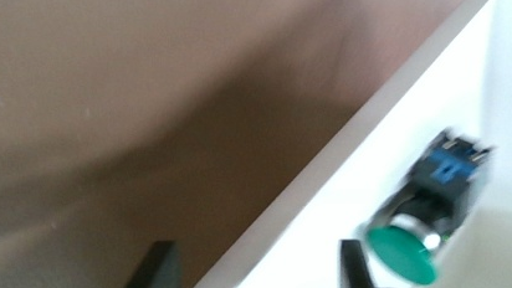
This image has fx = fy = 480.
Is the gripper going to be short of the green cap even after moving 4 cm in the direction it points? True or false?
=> true
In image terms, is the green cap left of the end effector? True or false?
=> false
